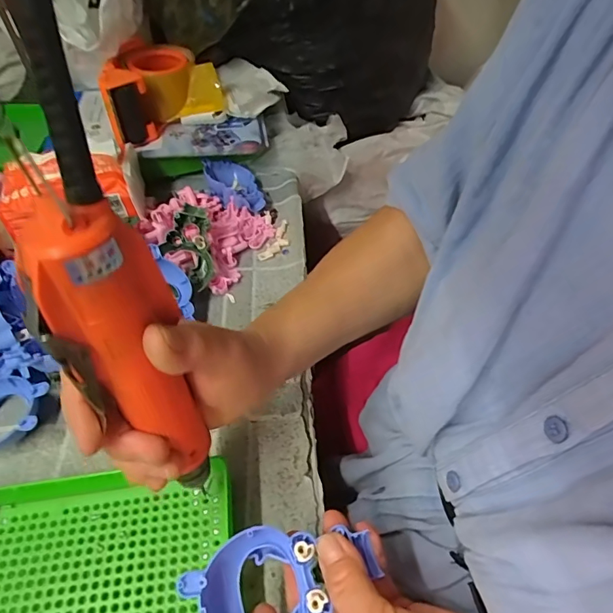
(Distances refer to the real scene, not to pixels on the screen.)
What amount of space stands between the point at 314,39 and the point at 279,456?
1.613ft

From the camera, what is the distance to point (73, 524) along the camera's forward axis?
0.312 meters

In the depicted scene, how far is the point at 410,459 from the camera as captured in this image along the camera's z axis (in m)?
0.335

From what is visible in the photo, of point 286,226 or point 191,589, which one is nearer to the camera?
point 191,589

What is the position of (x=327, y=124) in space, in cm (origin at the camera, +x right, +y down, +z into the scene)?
(2.9, -24.6, 60.8)

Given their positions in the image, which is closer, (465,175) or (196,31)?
(465,175)

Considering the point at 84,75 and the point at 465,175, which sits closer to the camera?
the point at 465,175

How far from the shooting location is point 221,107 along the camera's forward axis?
0.545 meters

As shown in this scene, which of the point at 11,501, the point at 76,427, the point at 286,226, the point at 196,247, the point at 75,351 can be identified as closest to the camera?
the point at 75,351

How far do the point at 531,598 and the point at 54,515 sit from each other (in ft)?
0.987

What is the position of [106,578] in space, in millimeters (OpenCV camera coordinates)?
(-129, 176, 291)

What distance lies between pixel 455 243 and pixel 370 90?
39.8 cm

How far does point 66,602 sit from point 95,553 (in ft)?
0.096

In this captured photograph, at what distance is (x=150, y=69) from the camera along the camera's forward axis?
20.78 inches

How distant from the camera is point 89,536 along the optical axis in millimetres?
307

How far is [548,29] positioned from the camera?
0.225 m

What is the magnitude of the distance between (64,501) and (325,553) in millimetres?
200

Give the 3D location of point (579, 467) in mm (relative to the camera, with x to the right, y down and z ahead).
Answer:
(124, 73, 205)

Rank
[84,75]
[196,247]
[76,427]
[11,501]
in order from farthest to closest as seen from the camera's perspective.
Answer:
1. [84,75]
2. [196,247]
3. [11,501]
4. [76,427]

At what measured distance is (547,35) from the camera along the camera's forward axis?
0.224 m

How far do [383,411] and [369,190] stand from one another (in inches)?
14.55

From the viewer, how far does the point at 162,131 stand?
1.789 ft

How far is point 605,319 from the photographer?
0.187 meters
